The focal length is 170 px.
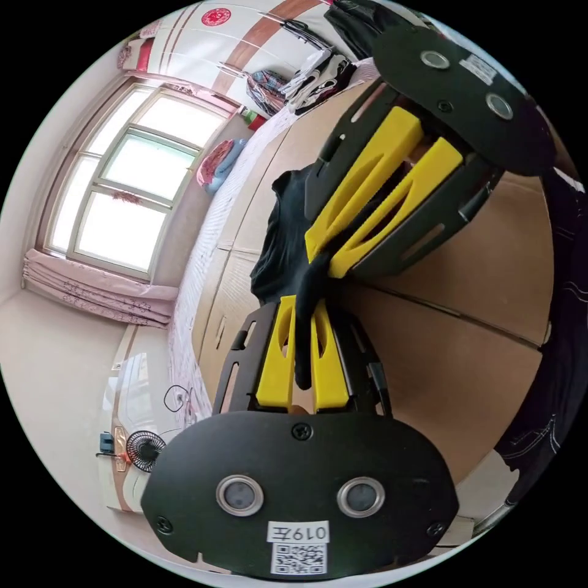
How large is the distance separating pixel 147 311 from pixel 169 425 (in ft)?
5.036

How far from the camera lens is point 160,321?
1.748 meters

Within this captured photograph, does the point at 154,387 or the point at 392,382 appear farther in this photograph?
the point at 154,387

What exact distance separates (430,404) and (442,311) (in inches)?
3.54

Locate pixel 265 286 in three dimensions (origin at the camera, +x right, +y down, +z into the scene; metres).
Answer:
(-0.057, -0.020, 0.308)

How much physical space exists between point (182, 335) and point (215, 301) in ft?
2.615

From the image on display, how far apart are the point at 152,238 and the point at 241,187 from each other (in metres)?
1.893

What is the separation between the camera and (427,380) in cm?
12.5

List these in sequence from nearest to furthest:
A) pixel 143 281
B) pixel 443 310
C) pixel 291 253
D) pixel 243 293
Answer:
pixel 443 310, pixel 291 253, pixel 243 293, pixel 143 281

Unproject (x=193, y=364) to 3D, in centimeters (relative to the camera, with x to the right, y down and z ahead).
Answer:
(-53.4, 33.8, 75.3)

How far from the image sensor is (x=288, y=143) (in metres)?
0.491

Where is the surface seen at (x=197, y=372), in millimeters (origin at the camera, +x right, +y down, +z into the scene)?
(-456, 340, 667)

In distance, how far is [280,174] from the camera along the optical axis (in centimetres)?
44.7

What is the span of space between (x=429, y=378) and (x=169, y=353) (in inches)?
74.49

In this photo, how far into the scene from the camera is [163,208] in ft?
5.775

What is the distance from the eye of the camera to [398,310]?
0.533 feet

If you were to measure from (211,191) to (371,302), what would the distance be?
2.361 meters

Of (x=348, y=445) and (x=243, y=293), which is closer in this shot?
(x=348, y=445)

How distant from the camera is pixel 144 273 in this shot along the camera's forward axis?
5.799 ft

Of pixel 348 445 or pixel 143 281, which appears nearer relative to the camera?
pixel 348 445

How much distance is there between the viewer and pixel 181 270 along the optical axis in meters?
1.927

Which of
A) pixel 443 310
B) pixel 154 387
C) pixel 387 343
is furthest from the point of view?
pixel 154 387

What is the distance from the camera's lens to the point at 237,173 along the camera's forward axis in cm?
114.2
